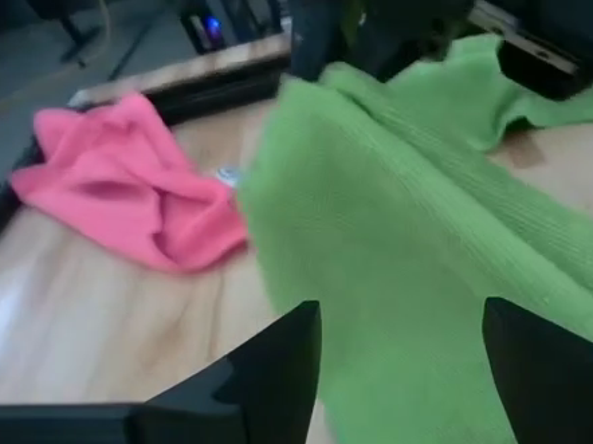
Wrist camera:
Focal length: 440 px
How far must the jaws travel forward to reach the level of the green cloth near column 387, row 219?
2.2 inches
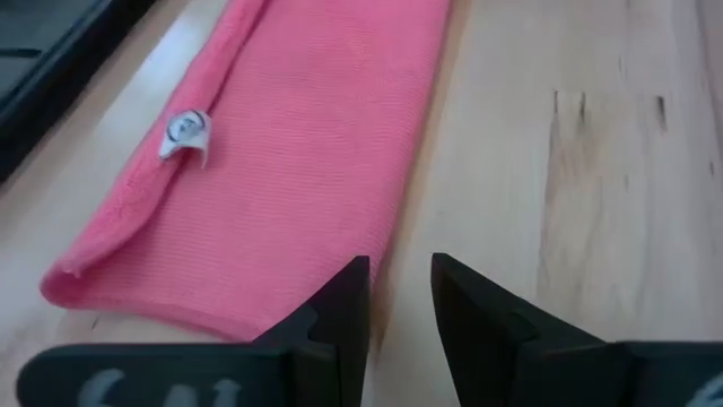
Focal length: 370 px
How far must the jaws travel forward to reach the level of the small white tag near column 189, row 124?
2.5 inches
